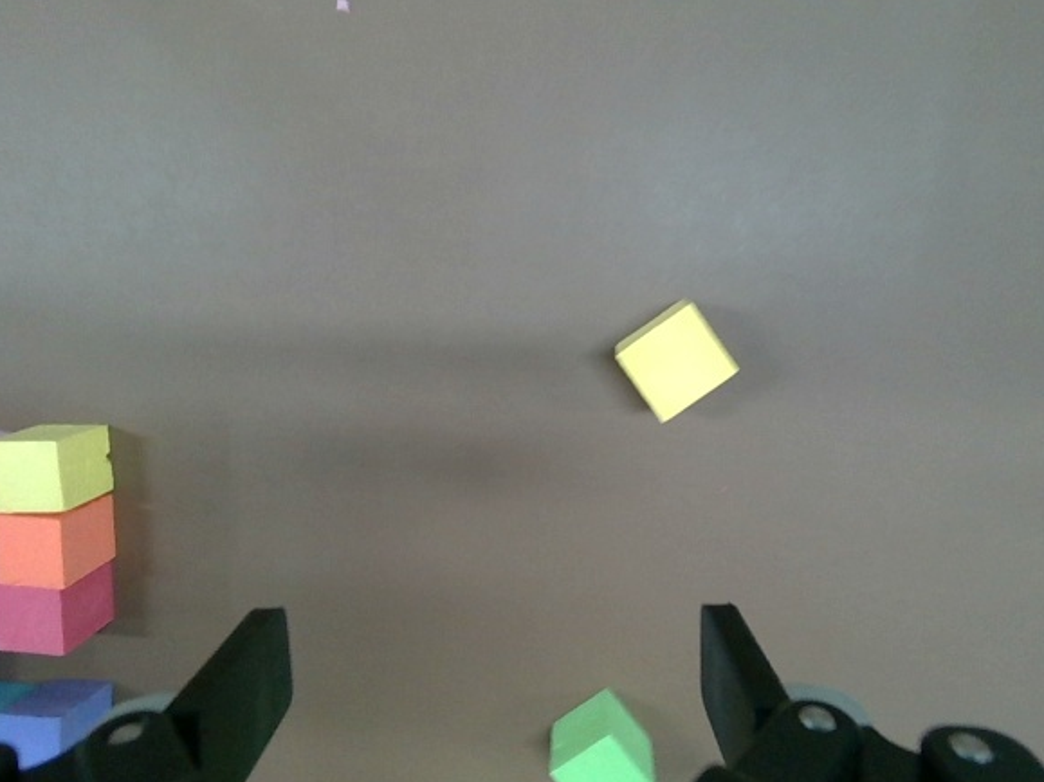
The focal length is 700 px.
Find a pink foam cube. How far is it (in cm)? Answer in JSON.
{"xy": [40, 620], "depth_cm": 56.7}
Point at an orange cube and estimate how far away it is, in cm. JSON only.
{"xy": [47, 552], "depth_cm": 55.5}
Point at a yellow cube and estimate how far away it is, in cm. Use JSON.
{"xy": [673, 359], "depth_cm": 49.7}
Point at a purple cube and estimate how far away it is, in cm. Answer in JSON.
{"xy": [44, 723], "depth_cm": 57.8}
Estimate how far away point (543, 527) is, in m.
0.580
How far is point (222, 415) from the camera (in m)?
0.593
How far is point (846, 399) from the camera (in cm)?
54.4
